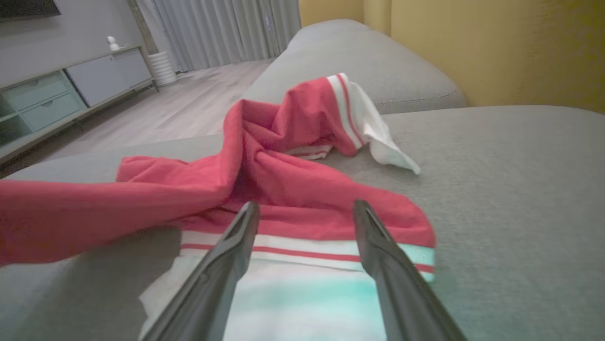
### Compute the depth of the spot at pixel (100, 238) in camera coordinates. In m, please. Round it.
About 0.16 m

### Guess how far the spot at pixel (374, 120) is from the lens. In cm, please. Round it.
About 20 cm

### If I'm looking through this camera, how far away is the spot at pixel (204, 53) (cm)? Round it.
About 326 cm

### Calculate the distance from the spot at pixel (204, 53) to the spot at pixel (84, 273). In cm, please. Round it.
About 387 cm

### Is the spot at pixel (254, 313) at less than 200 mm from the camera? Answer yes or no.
Yes

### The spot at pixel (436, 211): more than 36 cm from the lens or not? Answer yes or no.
No

